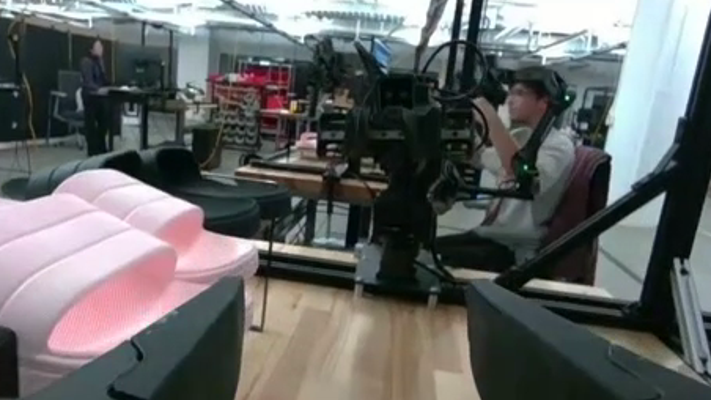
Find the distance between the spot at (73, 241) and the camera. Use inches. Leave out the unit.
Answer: 9.0
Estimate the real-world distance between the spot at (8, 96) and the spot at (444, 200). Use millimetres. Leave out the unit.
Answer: 4268
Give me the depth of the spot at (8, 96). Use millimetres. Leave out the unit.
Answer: 3814
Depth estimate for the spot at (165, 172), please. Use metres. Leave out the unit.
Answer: 0.508
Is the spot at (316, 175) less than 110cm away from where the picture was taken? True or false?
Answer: False.
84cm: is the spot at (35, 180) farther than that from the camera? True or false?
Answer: False.
